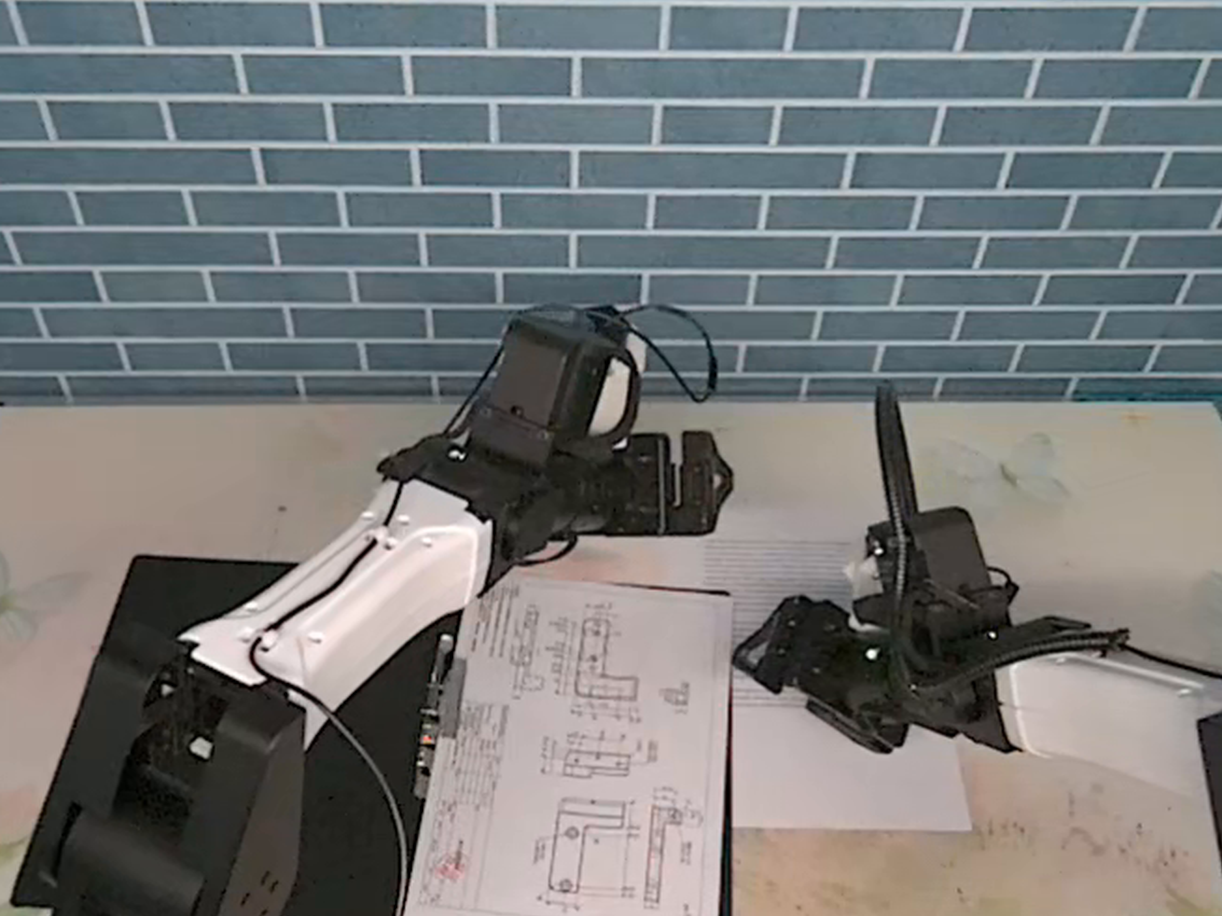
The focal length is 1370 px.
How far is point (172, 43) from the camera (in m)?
1.00
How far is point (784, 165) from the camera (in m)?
1.09
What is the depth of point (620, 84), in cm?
103.3
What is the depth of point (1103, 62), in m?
1.02
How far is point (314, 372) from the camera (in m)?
1.26
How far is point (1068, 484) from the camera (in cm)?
118.2
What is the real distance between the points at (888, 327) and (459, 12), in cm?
47.2
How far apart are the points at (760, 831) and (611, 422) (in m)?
0.42
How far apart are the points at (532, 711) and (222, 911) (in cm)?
49.2
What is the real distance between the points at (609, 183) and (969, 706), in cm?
54.7
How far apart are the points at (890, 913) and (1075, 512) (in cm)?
42.0
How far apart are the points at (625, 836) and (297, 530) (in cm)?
38.7
